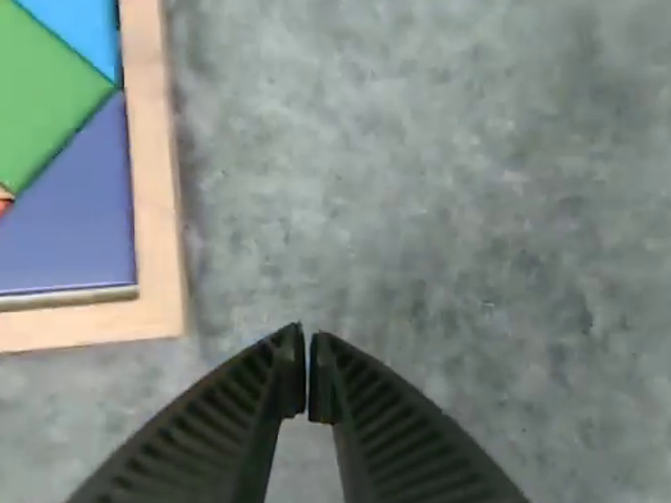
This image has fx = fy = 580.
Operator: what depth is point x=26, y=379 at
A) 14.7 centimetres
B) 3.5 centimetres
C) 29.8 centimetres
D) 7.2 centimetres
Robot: A) 14.7 centimetres
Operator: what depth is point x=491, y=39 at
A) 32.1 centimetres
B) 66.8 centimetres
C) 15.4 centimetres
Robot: C) 15.4 centimetres
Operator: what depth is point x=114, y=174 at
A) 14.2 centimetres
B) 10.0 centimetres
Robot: A) 14.2 centimetres
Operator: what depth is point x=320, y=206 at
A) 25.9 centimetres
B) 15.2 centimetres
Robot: B) 15.2 centimetres
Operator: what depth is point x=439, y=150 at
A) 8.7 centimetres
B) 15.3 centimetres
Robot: B) 15.3 centimetres
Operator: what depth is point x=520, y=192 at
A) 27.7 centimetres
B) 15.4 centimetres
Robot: B) 15.4 centimetres
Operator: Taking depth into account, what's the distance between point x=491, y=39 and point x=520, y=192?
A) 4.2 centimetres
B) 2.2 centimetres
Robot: A) 4.2 centimetres
